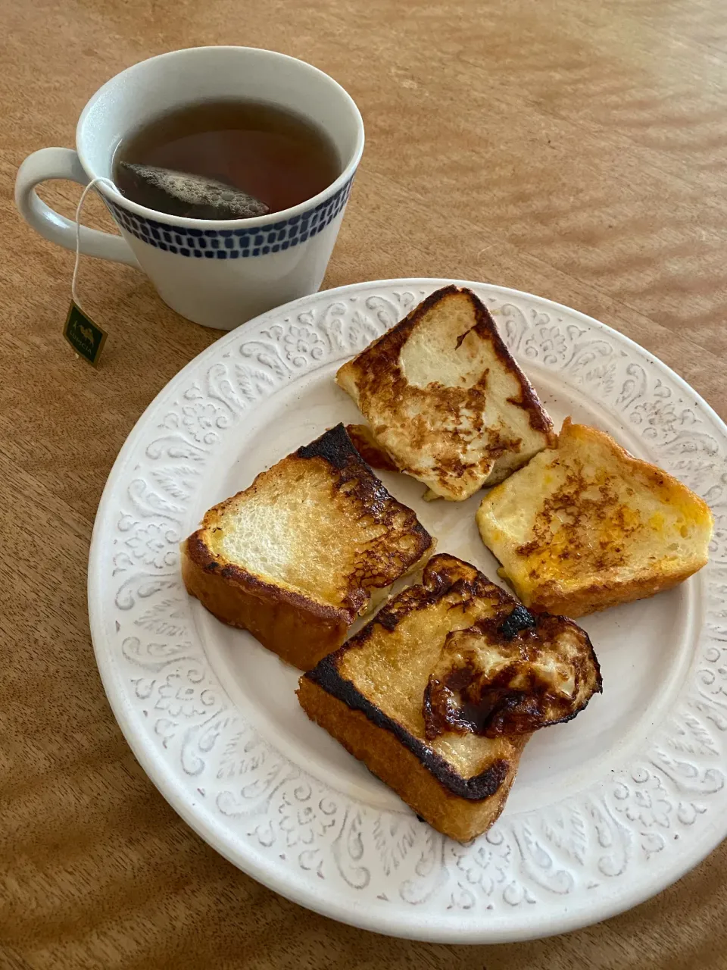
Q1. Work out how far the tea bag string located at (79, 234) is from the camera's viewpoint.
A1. 15.6 inches

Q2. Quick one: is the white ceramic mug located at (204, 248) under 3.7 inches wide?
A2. No

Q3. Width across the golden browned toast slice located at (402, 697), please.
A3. 2.6 inches

